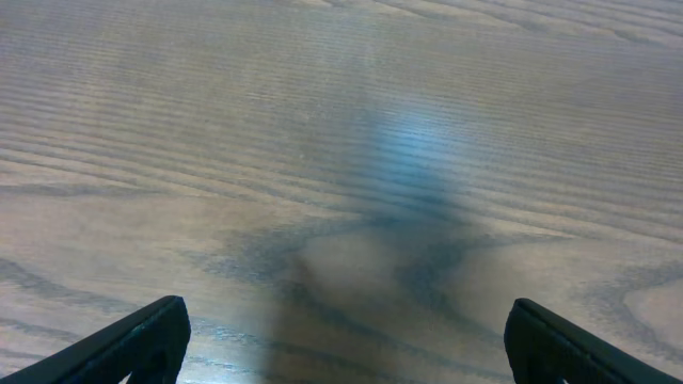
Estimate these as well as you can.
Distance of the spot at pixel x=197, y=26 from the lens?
26.5 cm from the camera.
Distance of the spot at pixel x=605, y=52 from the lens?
27.5 cm from the camera.
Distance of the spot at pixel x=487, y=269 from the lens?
19.8 cm from the camera.
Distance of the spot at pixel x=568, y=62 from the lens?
26.8 cm from the camera.
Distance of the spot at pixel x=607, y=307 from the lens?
19.2 cm from the camera.
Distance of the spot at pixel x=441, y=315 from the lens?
18.7 cm from the camera.
